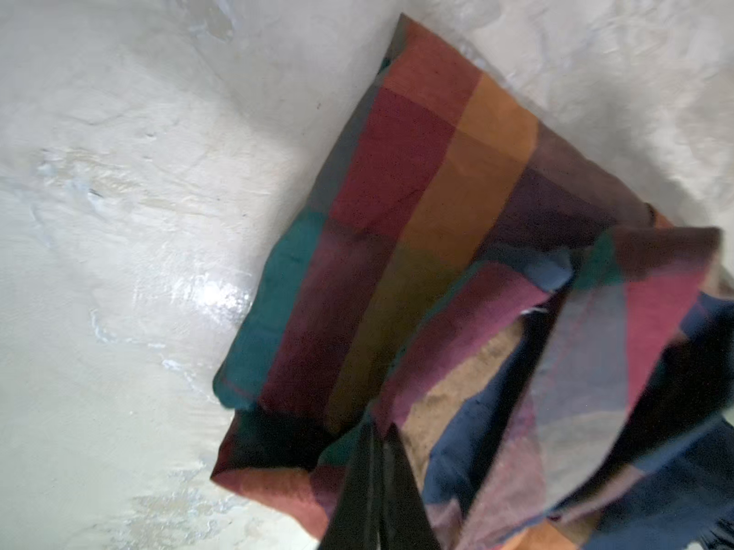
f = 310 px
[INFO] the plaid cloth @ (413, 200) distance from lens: 13 centimetres.
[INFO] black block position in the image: Black block not found.
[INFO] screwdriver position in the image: Not found.
